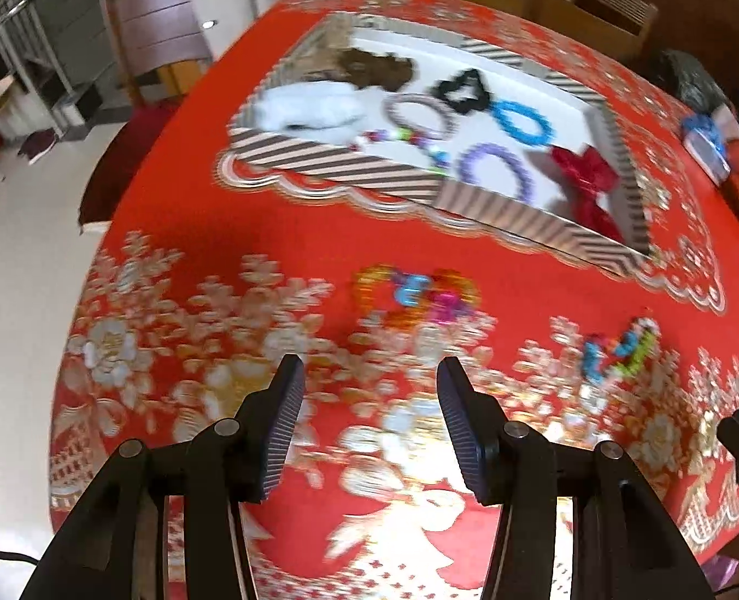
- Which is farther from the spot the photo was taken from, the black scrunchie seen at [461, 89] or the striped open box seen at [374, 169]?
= black scrunchie
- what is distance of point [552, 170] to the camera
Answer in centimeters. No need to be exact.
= 25
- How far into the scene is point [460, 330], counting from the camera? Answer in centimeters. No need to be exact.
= 20
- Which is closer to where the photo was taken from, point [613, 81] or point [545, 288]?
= point [545, 288]
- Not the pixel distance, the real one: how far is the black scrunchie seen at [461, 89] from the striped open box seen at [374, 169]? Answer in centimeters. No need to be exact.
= 17
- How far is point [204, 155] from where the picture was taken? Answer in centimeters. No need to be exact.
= 23
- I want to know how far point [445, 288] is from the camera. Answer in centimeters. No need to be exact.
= 20
